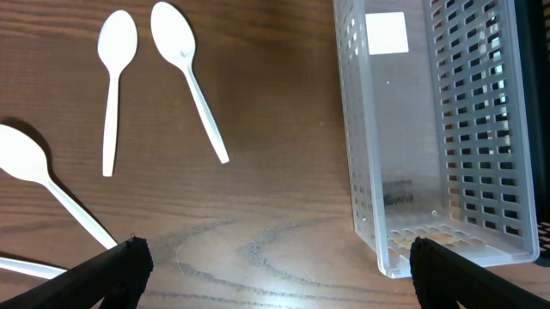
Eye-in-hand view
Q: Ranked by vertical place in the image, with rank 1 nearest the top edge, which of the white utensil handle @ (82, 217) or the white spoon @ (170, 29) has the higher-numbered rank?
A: the white utensil handle
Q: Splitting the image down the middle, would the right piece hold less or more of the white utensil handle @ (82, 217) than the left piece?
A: less
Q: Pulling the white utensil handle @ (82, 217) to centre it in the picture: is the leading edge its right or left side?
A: right
